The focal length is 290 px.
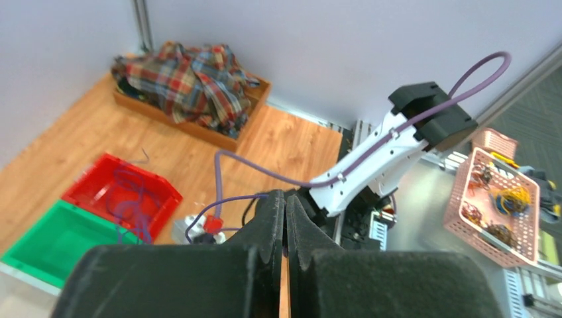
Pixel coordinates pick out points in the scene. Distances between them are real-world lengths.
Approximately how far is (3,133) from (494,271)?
46.80 inches

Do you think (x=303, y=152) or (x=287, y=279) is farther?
(x=303, y=152)

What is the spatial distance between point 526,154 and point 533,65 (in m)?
2.26

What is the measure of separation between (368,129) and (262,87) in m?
0.36

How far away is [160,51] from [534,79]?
36.47 inches

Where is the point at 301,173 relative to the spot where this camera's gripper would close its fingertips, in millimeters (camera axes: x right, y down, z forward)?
(42, 12, 627)

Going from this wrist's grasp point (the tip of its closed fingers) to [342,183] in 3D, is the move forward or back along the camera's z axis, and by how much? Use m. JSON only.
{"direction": "forward", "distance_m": 0.273}

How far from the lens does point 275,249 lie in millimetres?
77

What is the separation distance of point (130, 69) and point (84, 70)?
0.17m

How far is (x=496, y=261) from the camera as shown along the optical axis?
0.75 meters

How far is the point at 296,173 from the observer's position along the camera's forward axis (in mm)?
772

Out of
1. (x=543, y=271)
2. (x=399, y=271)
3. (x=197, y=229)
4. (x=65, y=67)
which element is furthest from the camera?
(x=543, y=271)

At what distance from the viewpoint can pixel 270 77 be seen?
89.6 cm

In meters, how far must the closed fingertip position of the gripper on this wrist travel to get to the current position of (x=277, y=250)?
0.07

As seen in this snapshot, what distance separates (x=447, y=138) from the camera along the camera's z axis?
1.154 feet

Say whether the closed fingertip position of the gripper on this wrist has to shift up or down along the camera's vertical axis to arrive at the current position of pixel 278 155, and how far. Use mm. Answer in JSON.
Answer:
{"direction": "up", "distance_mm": 37}

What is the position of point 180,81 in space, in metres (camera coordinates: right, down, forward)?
(-0.241, -0.185, 0.652)

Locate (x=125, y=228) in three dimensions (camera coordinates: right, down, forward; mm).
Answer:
(-294, 123, 521)

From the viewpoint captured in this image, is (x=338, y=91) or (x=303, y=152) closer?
(x=303, y=152)

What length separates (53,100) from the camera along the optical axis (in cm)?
66.6

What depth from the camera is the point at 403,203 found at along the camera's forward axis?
0.80 meters

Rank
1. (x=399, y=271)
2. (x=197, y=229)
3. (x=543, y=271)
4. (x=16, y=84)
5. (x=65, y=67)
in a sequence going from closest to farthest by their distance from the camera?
(x=399, y=271) < (x=197, y=229) < (x=16, y=84) < (x=65, y=67) < (x=543, y=271)

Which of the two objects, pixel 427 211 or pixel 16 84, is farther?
pixel 427 211

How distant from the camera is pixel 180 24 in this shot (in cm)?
83.7

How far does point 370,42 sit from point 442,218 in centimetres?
52.3

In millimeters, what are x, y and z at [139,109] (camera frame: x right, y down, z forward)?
(-385, -137, 746)

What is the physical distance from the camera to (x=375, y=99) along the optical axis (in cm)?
86.3
